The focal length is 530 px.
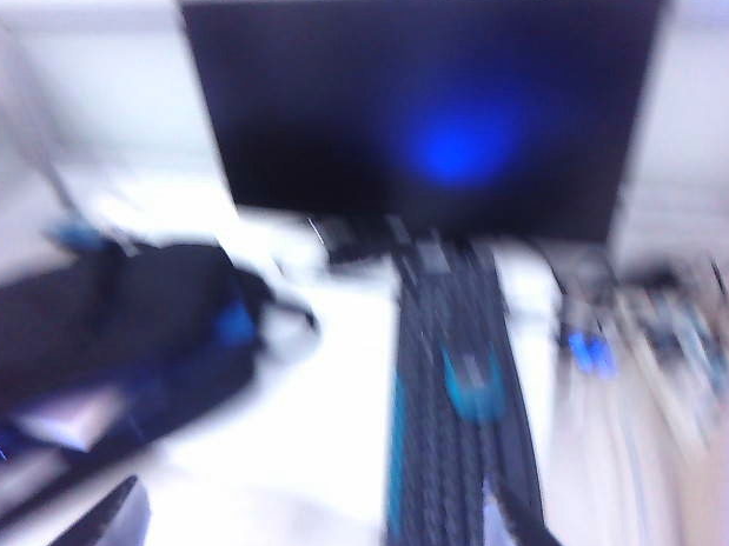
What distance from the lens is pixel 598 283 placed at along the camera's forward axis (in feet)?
2.542

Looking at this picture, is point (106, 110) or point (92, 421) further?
point (106, 110)

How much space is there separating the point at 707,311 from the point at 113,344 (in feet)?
2.358

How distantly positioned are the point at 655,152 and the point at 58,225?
1.013m

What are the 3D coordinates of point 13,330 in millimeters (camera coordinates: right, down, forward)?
(-422, 69, 650)

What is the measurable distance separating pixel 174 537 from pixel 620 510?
449mm

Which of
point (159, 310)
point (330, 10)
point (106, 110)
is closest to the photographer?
point (330, 10)

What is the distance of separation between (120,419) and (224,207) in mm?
454

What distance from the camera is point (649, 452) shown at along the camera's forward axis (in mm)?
608

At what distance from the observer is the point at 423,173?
0.660m

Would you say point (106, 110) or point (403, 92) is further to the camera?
point (106, 110)

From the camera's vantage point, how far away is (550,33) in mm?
511

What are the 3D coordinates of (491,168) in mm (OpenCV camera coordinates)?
(148, -121, 622)

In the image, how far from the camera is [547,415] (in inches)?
23.38

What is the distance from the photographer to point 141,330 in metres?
0.621

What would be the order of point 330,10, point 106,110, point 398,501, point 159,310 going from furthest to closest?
point 106,110 > point 159,310 > point 330,10 > point 398,501

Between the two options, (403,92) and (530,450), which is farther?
(403,92)

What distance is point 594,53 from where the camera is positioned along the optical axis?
0.508 m

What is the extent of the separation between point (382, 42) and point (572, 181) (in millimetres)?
258

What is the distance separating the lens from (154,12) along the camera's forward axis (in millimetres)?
765

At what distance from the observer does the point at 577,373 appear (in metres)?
0.699

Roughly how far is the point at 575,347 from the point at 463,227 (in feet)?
0.733

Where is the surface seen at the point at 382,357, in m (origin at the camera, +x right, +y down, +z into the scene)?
(0.023, 0.108, 0.684)
